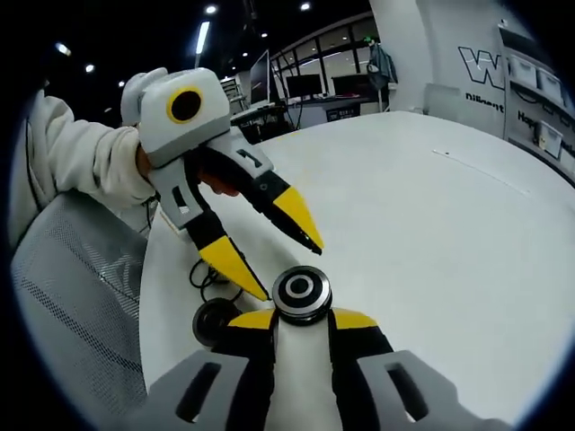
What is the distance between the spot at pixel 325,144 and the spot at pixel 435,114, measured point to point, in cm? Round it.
approximately 91 cm
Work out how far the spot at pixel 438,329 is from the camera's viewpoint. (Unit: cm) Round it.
approximately 9 cm
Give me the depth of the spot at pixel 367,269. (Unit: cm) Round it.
approximately 15 cm
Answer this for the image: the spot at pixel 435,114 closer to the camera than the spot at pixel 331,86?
yes
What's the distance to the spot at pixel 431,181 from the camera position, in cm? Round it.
approximately 23 cm
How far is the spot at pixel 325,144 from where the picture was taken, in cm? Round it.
approximately 44 cm
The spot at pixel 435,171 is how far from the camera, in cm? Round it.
approximately 25 cm
